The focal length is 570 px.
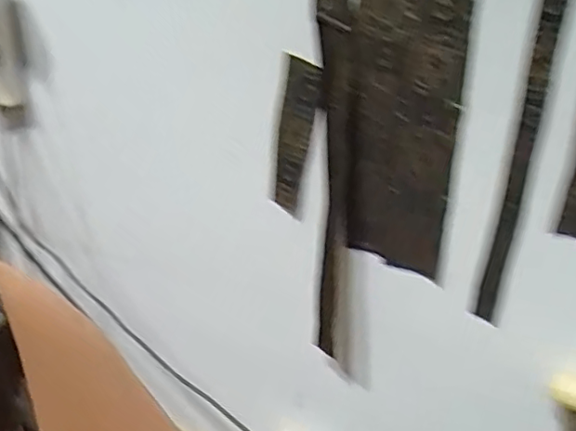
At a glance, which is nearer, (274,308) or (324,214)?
(324,214)

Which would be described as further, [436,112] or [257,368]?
[257,368]

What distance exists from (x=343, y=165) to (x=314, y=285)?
164 millimetres

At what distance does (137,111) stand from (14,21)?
0.615ft

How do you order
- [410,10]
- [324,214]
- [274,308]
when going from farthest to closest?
1. [274,308]
2. [324,214]
3. [410,10]

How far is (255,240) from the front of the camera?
727 mm

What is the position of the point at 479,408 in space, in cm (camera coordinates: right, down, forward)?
(22.1, 22.2, 65.8)

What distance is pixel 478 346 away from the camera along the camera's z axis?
0.631 m

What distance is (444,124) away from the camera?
561mm

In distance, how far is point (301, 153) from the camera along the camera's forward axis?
63.4cm

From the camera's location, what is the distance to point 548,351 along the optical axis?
0.599m

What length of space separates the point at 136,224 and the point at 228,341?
0.212m

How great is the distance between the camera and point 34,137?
0.827 m

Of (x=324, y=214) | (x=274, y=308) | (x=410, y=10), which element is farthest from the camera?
(x=274, y=308)

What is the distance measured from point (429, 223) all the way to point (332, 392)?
0.282 metres

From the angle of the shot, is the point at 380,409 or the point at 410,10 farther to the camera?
the point at 380,409

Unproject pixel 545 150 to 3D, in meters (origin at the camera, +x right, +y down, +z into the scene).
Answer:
(0.241, -0.060, 0.533)

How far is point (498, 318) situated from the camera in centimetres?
62.0

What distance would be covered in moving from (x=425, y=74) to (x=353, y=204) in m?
0.162

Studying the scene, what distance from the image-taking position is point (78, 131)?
82.3 centimetres

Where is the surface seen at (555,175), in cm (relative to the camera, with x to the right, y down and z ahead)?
(25.5, -3.9, 54.5)

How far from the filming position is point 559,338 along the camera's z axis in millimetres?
593
